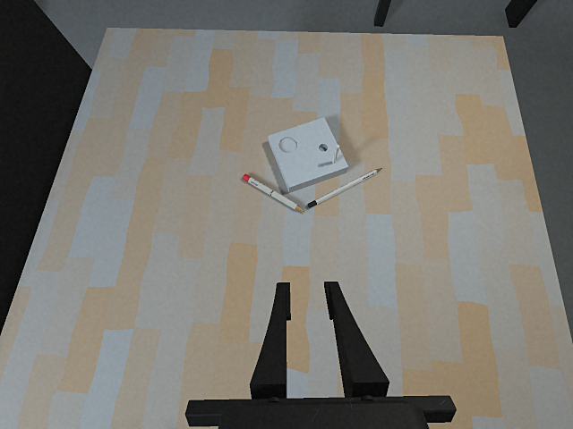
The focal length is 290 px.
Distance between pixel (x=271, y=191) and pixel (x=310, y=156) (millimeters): 78
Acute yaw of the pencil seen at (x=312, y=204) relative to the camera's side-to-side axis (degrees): 28
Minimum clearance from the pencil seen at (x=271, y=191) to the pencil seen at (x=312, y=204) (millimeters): 9
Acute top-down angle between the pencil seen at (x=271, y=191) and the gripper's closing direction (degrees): 34
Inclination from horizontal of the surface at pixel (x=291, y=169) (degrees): 0
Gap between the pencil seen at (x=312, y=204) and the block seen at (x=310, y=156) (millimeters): 17
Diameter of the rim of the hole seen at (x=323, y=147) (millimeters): 14
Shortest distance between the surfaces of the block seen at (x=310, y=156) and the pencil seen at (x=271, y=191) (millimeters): 10
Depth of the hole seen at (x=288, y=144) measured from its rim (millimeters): 3
